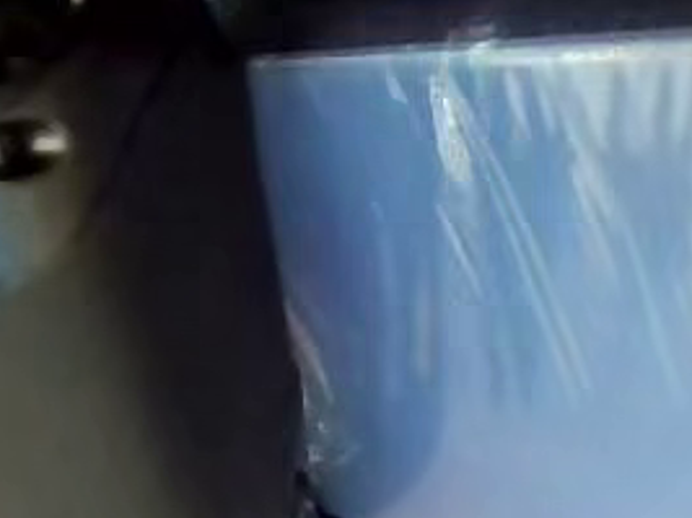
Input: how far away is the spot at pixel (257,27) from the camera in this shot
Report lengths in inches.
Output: Its depth is about 2.5 in.
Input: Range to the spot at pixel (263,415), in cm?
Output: The spot at pixel (263,415) sits about 6.9 cm away.
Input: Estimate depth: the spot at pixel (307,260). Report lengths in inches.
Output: 2.8 in.
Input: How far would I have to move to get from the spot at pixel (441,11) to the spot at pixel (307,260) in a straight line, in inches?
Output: About 1.0 in, straight-line.
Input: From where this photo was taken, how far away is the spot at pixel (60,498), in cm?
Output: Maybe 5.7 cm.
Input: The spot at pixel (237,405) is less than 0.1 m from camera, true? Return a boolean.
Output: true
